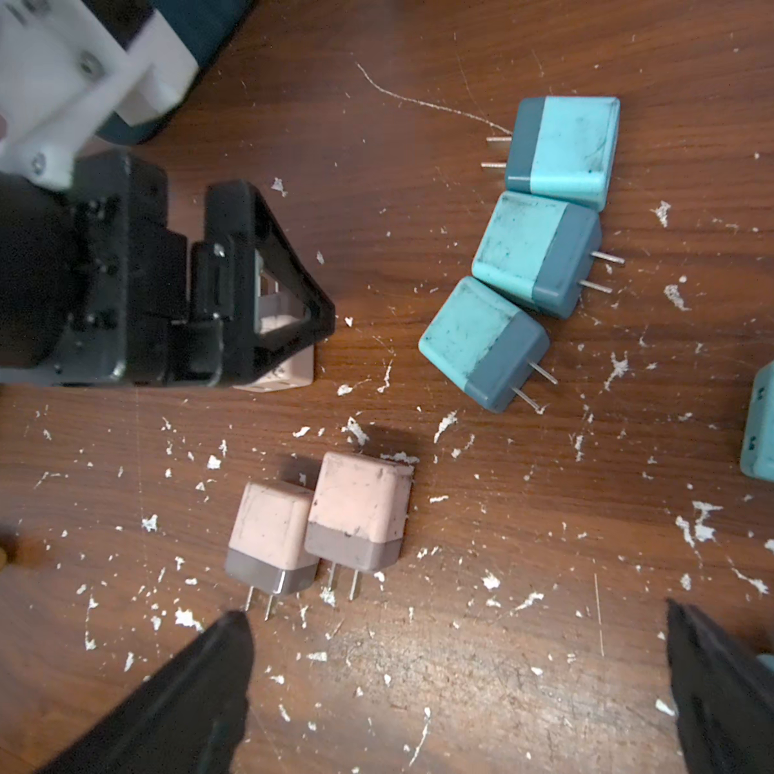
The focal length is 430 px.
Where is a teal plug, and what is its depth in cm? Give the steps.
Location: (560, 159)
Edge pixels: (510, 136), (613, 155)
Apparent span = √((613 - 510)² + (155 - 136)²) = 105 px
Real span ≈ 4.6 cm
Depth = focal length × real span / apparent span = 430 × 4.6 / 105 = 18.8 cm
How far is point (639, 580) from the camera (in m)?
0.182
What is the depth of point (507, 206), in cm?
19.7
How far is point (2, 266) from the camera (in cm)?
11.9
